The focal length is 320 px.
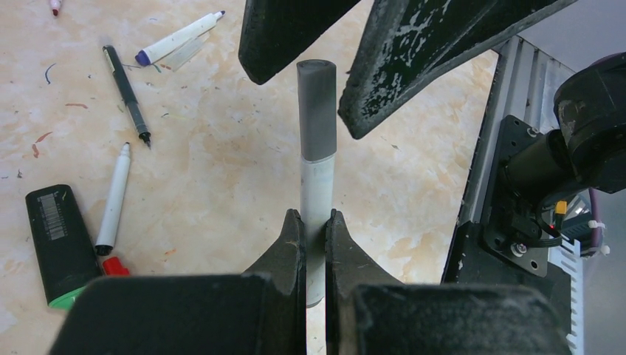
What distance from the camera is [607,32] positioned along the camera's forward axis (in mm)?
473

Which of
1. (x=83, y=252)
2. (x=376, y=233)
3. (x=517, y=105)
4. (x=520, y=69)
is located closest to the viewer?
(x=83, y=252)

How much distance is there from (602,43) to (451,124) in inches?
13.18

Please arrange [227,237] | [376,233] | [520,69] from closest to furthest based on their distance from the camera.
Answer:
[227,237] → [376,233] → [520,69]

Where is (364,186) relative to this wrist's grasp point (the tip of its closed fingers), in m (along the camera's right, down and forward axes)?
(0.042, -0.011, 0.144)

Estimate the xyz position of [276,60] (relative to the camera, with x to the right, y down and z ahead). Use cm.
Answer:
(-1.3, -3.7, 10.1)

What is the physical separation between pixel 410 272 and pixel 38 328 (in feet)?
0.825

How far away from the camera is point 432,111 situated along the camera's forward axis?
0.371 m

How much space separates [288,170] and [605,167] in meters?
0.246

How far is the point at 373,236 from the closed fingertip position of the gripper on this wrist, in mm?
134

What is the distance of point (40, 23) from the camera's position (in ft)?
0.890

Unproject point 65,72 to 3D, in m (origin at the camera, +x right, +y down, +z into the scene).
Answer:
(-0.206, -0.085, 0.257)

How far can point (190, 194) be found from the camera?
0.241m

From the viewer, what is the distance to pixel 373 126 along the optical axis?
0.080m

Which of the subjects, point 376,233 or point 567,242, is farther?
point 567,242

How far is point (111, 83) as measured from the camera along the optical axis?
26.4 centimetres

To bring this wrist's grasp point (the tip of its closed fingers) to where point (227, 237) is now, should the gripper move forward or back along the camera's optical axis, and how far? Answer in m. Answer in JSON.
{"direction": "forward", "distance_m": 0.086}

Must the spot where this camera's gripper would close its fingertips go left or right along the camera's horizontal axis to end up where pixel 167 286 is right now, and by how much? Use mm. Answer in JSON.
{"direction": "left", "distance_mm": 16}

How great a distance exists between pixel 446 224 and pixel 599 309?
16.9 cm

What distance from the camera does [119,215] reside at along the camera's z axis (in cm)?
21.6

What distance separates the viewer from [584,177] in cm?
25.8

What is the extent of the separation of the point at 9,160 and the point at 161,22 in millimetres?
180

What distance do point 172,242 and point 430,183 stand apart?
239mm

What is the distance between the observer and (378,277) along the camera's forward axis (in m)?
0.080

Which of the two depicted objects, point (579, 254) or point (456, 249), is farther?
point (579, 254)

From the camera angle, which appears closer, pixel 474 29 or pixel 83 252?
pixel 474 29

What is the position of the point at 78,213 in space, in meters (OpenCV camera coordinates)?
(-0.155, 0.023, 0.204)
